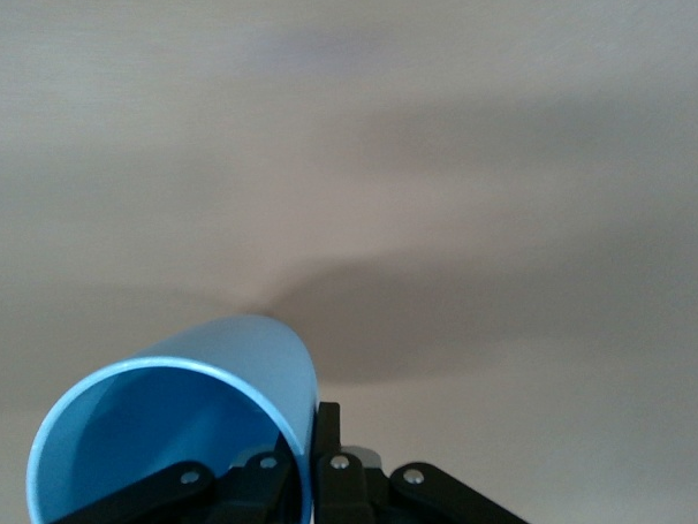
The cup @ 182,422 has a depth from the camera of 181 mm.
The point at 211,97 has a depth from the camera of 201 mm.
The point at 106,166 has a depth from the camera of 211 mm.
